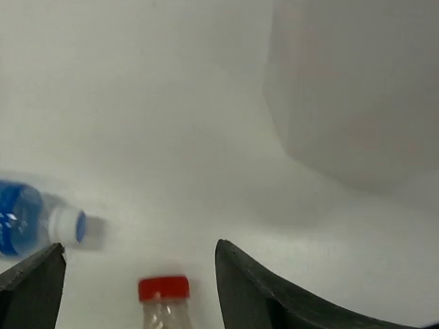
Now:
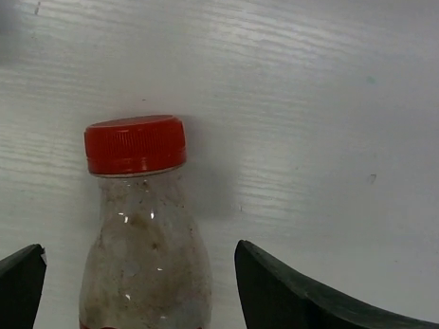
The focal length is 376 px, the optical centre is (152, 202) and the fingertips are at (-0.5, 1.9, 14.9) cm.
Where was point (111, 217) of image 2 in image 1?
[149, 325]
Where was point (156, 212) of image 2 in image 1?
[173, 322]
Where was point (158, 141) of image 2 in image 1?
[174, 283]
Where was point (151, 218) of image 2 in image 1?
[169, 325]
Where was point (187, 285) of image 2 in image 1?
out of view
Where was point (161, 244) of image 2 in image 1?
out of view
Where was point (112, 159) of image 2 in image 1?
[150, 292]
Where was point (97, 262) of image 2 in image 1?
out of view
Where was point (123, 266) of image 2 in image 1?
out of view
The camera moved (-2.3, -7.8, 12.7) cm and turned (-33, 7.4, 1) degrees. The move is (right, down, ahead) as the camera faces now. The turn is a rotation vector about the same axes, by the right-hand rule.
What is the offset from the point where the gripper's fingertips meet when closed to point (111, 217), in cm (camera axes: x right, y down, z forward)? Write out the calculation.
Match in image 1: (149, 325)
Lens distortion: small
Corrected for the turn = (149, 325) rotated by (33, -7.4, -1) degrees = (99, 102)
Shift in y = 102 - 217 = -115 px
Pixels from centre = 102 - 202 = -100 px
Depth = (focal length × move down - pixels from centre × move ahead) / shift = (376 × (-7.8) - (-100) × 12.7) / (-115) = (-2932.8 - (-1270)) / (-115) = -1662.8 / (-115) = 14.5 cm
Right of the camera = (x - centre x) × depth / focal length = (111 - 152) × 14.5 / 376 = -1.6 cm
Down from the camera = (y - centre y) × depth / focal length = (217 - 202) × 14.5 / 376 = 0.6 cm
Offset = (right, down, depth) - fingertips = (-1.6, 0.6, 14.5) - (-0.5, 1.9, 14.9) = (-1.1, -1.3, -0.4) cm
Between the fingers? maybe
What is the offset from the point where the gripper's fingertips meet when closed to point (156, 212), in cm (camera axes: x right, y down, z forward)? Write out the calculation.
Match in image 1: (173, 322)
Lens distortion: small
Corrected for the turn = (173, 322) rotated by (33, -7.4, -1) degrees = (123, 99)
Shift in y = 99 - 212 = -113 px
Pixels from centre = 99 - 202 = -103 px
Depth = (focal length × move down - pixels from centre × move ahead) / shift = (376 × (-7.8) - (-103) × 12.7) / (-113) = (-2932.8 - (-1308.1)) / (-113) = -1624.7 / (-113) = 14.4 cm
Right of the camera = (x - centre x) × depth / focal length = (156 - 152) × 14.4 / 376 = 0.2 cm
Down from the camera = (y - centre y) × depth / focal length = (212 - 202) × 14.4 / 376 = 0.4 cm
Offset = (right, down, depth) - fingertips = (0.2, 0.4, 14.4) - (-0.5, 1.9, 14.9) = (0.7, -1.5, -0.5) cm
Between the fingers? maybe
